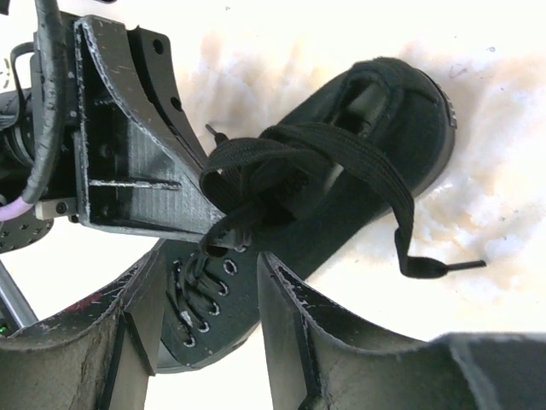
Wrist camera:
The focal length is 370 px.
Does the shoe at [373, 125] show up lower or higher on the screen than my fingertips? higher
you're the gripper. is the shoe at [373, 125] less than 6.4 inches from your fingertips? yes
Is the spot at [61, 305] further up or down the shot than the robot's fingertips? down
